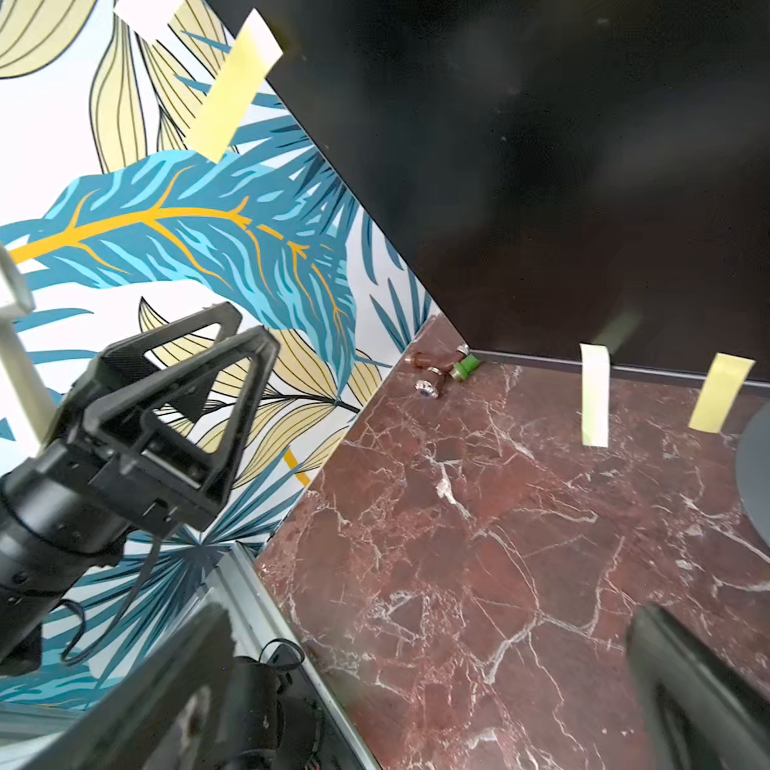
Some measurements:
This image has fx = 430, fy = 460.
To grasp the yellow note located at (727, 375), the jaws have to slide right.
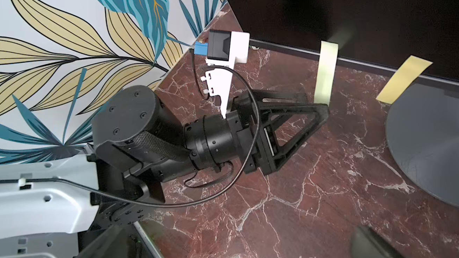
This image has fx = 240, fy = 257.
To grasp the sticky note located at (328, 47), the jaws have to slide right.
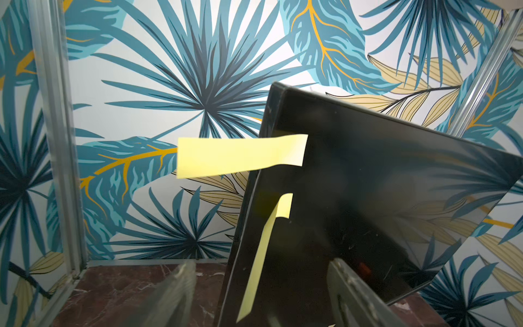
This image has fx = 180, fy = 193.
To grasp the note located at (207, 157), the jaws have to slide left.
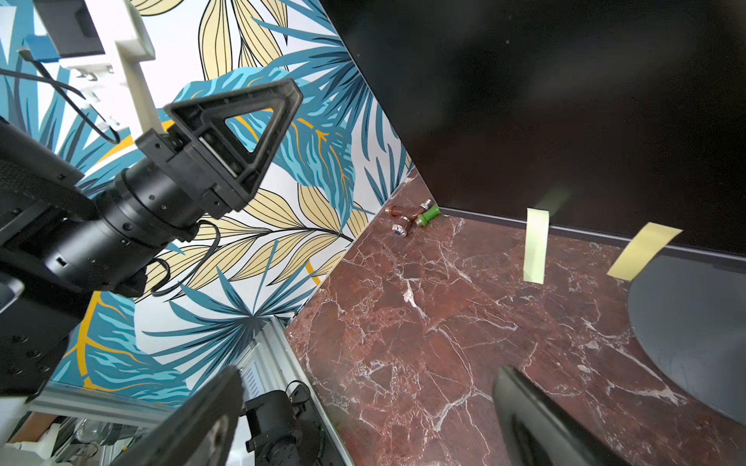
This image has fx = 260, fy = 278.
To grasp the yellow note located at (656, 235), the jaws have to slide right.
